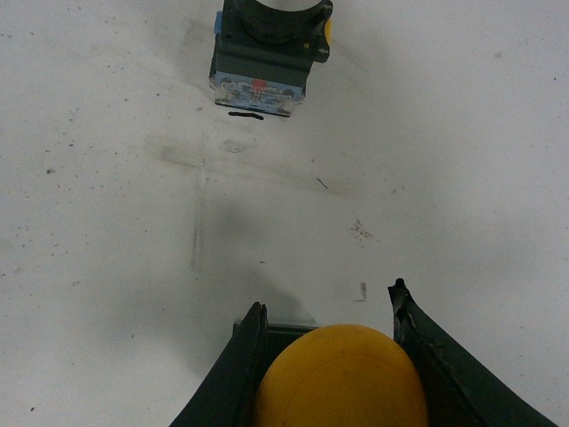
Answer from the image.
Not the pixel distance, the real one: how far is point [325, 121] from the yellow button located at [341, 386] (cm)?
12.3 centimeters
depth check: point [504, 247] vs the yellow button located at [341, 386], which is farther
point [504, 247]
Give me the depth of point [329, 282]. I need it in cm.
15.5 centimeters
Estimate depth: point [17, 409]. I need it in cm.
12.5 centimeters
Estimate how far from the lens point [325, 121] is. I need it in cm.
16.9 centimeters
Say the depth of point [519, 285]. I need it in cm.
17.2 centimeters
